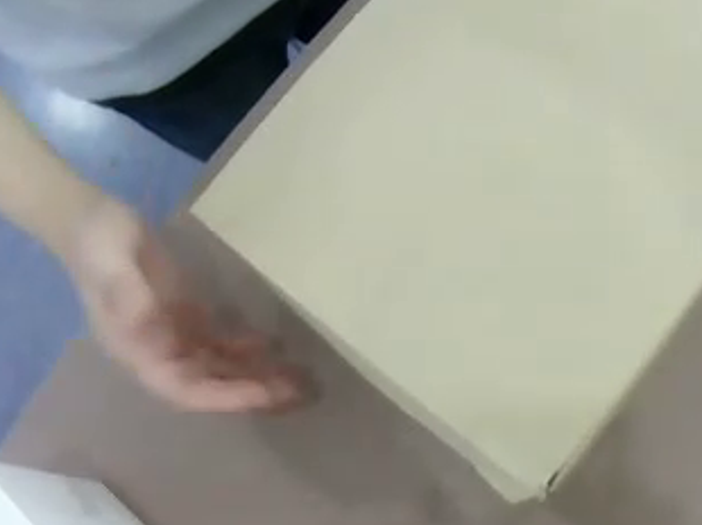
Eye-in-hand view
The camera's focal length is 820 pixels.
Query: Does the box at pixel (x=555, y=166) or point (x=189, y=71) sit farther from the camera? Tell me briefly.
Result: point (x=189, y=71)
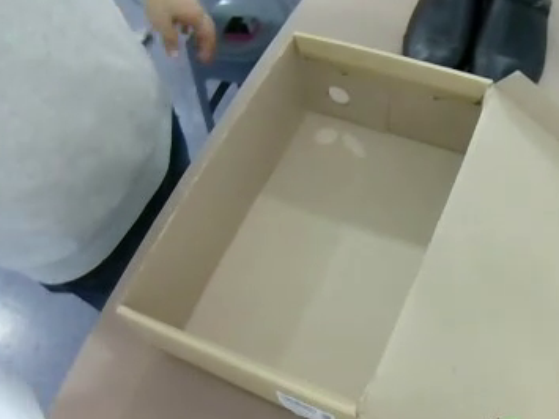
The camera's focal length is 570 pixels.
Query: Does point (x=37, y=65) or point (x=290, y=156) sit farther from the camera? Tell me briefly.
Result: point (x=290, y=156)
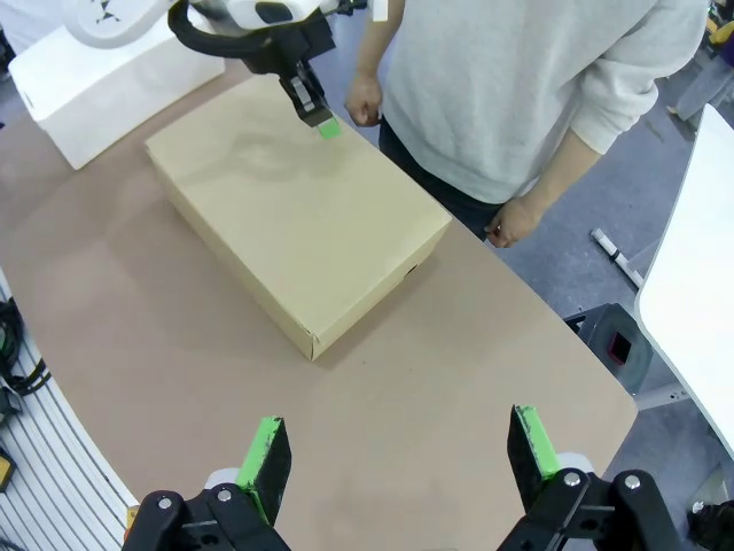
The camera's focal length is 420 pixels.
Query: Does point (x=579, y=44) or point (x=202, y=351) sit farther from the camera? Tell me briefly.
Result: point (x=202, y=351)
